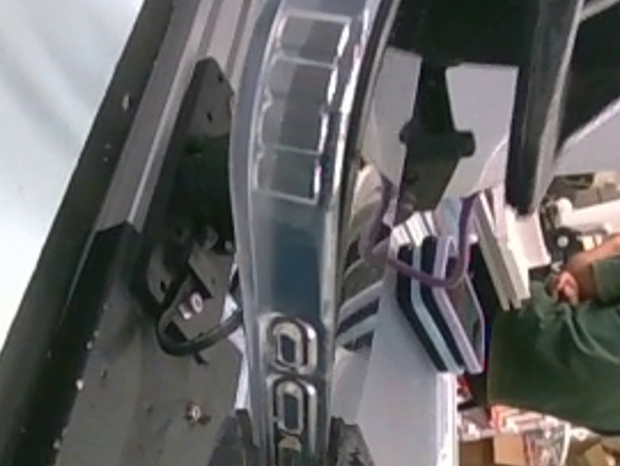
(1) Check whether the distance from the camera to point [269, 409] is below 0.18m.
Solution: yes
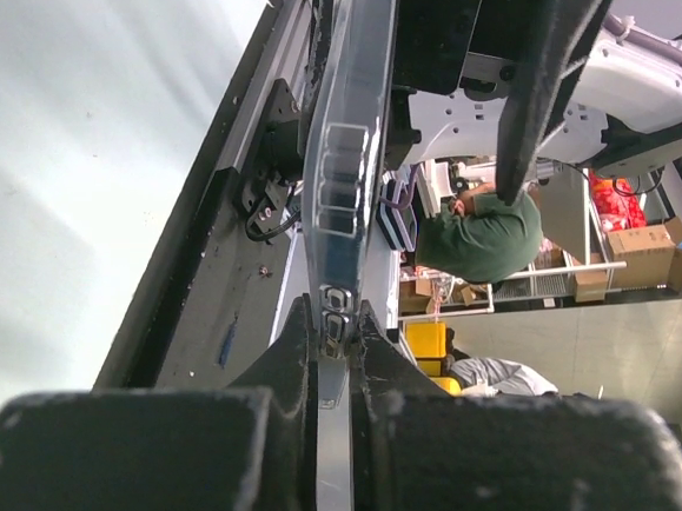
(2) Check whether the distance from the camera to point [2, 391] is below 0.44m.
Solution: yes
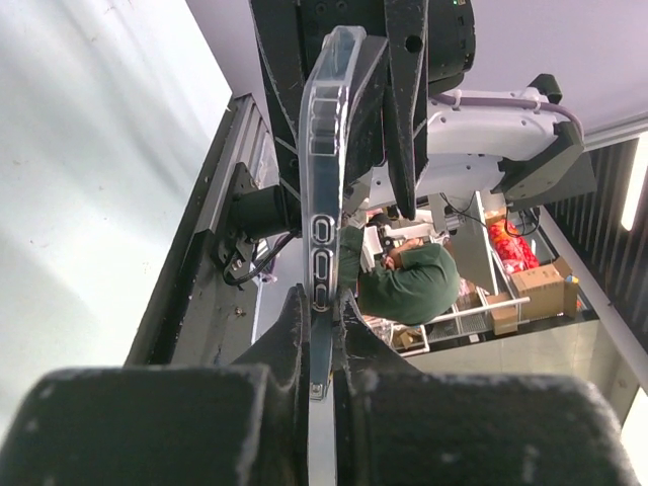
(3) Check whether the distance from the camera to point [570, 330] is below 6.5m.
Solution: yes
